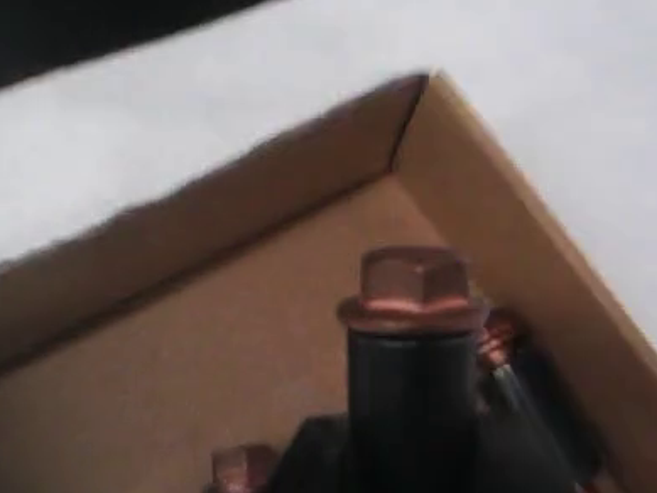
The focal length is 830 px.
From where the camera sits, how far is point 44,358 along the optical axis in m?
0.254

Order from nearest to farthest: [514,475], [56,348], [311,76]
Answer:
1. [514,475]
2. [56,348]
3. [311,76]

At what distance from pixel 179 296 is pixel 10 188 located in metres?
0.065

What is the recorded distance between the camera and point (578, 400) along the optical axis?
0.254 meters

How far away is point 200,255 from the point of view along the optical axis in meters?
0.265

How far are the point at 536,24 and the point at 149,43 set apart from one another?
0.150 meters

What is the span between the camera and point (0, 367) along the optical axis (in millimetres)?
251

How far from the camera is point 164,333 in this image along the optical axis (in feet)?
0.854

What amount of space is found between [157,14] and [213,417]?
0.153m

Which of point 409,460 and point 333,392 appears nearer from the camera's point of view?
point 409,460

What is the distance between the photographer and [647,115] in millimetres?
318

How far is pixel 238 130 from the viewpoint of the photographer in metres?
0.297

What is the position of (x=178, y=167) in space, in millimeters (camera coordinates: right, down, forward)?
(-50, -27, 287)

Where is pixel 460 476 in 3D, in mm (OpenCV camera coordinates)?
(17, 29, 105)

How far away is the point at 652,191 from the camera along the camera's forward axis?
30.2 centimetres

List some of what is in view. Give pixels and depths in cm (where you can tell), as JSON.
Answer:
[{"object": "bolt", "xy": [406, 284], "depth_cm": 10.2}, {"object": "box", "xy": [597, 380]}]

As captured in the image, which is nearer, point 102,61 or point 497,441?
point 497,441

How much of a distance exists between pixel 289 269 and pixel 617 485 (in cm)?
12.4
